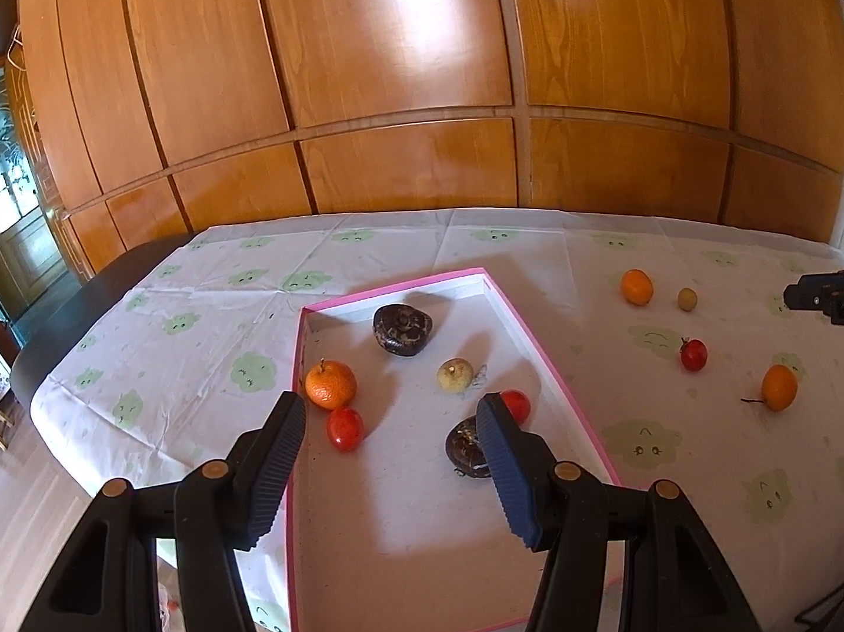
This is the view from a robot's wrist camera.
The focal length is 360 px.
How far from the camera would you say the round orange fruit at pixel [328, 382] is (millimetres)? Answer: 260 mm
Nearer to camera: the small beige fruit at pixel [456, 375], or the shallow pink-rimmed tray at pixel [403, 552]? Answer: the shallow pink-rimmed tray
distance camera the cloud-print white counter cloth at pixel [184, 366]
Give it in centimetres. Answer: 35.8 cm
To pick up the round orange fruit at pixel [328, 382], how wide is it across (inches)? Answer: 1.6 in
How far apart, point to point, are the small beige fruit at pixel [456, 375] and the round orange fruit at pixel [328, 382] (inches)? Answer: 3.7 in
